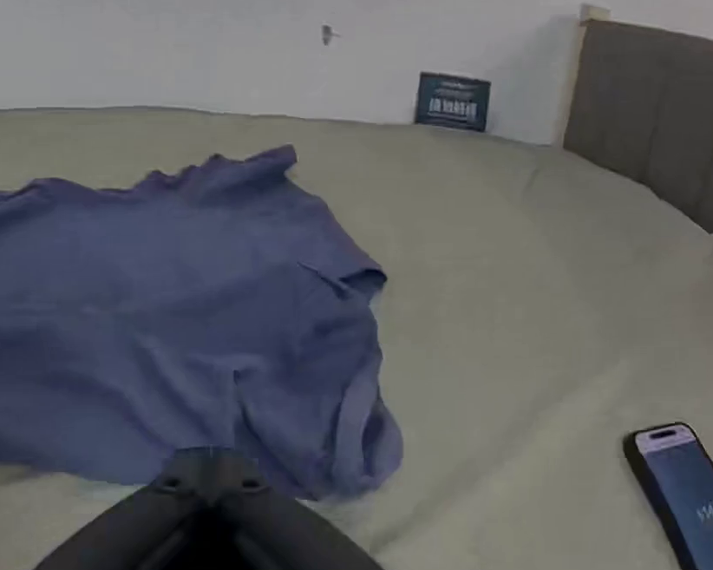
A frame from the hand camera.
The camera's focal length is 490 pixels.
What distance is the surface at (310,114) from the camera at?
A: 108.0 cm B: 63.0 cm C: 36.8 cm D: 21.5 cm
A: 108.0 cm
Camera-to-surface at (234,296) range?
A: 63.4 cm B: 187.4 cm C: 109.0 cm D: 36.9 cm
D: 36.9 cm
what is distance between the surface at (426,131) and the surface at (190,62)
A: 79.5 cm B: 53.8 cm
B: 53.8 cm
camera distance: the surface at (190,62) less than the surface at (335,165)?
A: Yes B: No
B: No
